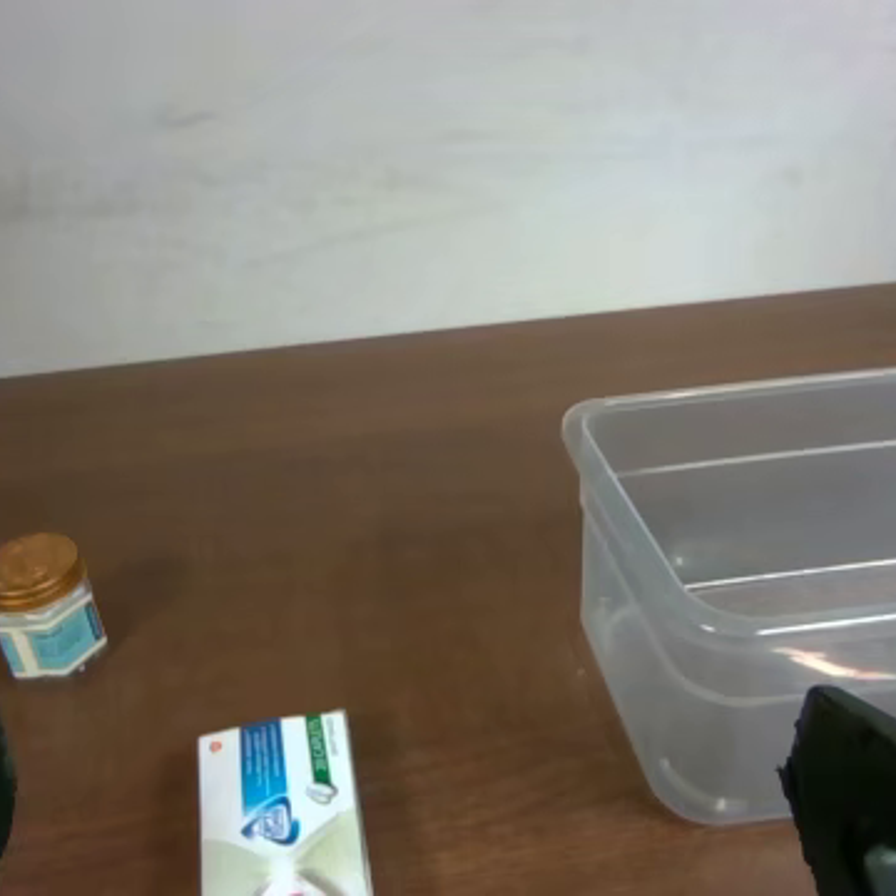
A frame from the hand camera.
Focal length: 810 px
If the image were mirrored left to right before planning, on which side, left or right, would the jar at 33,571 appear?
Right.
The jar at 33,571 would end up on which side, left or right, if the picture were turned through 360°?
Left.
